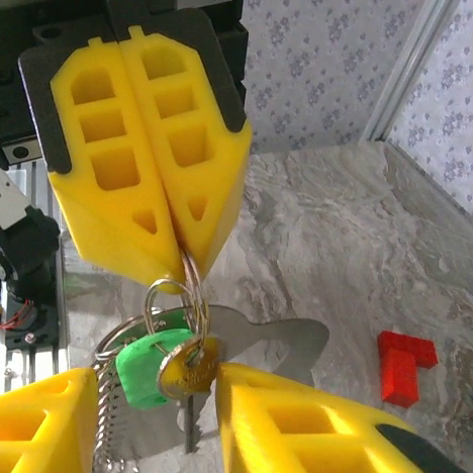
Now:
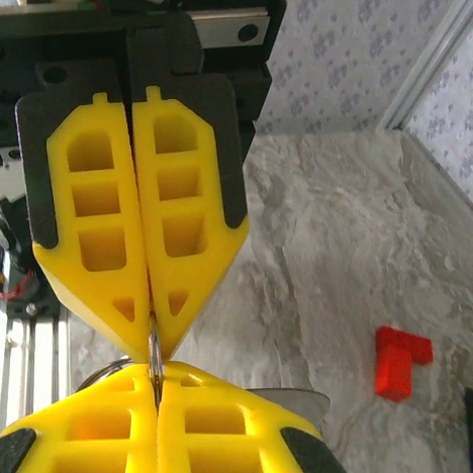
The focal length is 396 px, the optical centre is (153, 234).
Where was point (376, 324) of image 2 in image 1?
[377, 330]
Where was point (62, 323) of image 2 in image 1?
[61, 351]
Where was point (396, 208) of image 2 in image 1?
[386, 215]
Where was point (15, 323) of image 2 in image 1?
[15, 354]
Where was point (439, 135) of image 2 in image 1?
[420, 143]
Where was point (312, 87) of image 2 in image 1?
[293, 106]
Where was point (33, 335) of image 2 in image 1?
[33, 364]
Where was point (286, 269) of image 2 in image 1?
[282, 281]
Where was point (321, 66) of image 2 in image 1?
[300, 85]
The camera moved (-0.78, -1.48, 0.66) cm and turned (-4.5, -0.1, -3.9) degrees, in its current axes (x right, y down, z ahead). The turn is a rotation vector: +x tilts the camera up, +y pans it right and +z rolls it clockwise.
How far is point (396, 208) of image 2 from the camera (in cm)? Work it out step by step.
In image 1: (386, 215)
Lens distortion: small
With the camera's turn undone = (386, 215) rotated by (4.5, 0.1, 3.9) degrees = (390, 200)
Disparity in y = 200 - 208 = -8 px, too small to triangulate
Estimated depth ~ 69.6 cm
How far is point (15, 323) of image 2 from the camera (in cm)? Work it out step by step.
In image 1: (15, 354)
Lens distortion: small
With the camera's turn undone = (15, 354) rotated by (4.5, 0.1, 3.9) degrees = (12, 311)
Disparity in y = 311 - 323 = -12 px
Pixels from centre = 311 - 234 = 77 px
Depth = (focal length * move down - pixels from centre * move ahead) / disparity = (396 * (-1.48) - 77 * 0.66) / (-12) = (-586.08 - 50.82) / (-12) = -636.9 / (-12) = 53.1 cm
